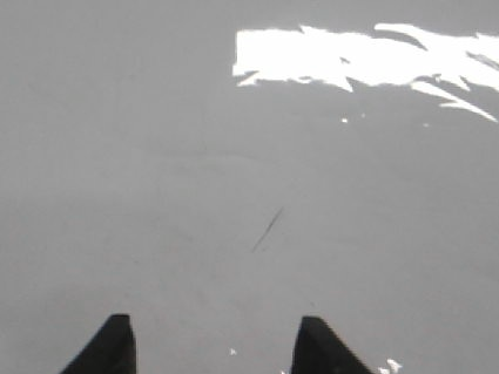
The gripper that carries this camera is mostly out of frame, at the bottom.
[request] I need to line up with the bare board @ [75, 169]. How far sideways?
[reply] Left: 43 millimeters.
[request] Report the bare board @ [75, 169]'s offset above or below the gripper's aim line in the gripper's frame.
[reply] Up: 15 millimeters.
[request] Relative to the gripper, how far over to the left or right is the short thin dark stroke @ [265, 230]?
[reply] Right: 17 millimeters.
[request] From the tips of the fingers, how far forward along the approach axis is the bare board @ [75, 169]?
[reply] Approximately 76 millimeters.
